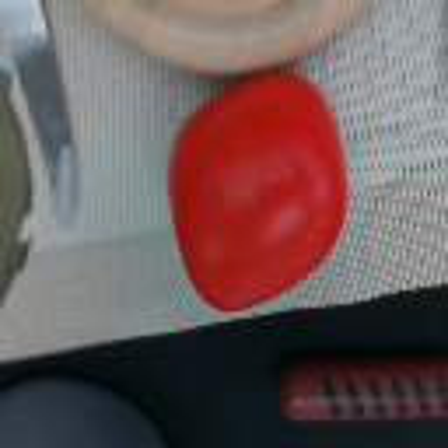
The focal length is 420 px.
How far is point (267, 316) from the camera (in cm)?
18.9
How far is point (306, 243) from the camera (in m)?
0.127
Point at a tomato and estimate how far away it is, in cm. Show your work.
Location: (260, 190)
Opposite edges: (173, 218), (346, 161)
Apparent size = √((346 - 173)² + (218 - 161)²) = 182 px
True size ≈ 5.4 cm
Depth = focal length × true size / apparent size = 420 × 5.4 / 182 = 12.5 cm
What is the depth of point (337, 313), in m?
0.189
